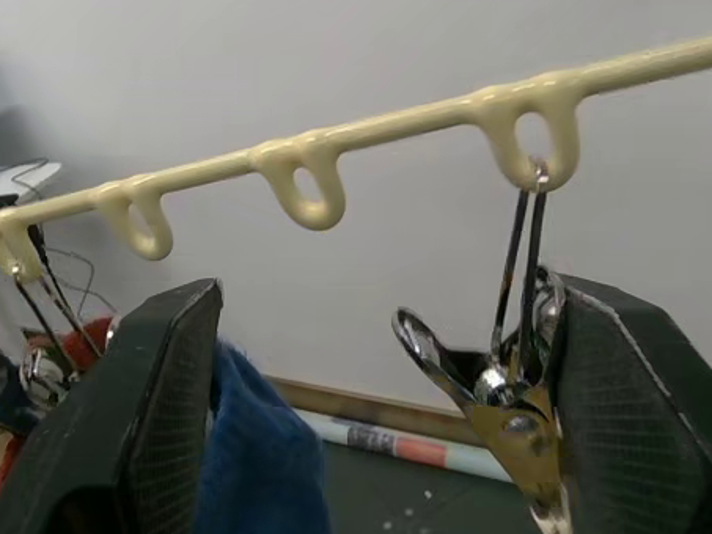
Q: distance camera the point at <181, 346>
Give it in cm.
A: roughly 8.0 centimetres
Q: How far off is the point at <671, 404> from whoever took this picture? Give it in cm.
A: roughly 6.9 centimetres
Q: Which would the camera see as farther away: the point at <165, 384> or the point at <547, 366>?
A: the point at <547, 366>
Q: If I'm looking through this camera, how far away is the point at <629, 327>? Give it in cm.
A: roughly 7.9 centimetres
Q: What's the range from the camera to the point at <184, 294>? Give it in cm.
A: roughly 9.3 centimetres
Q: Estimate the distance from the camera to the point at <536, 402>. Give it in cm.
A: roughly 11.1 centimetres
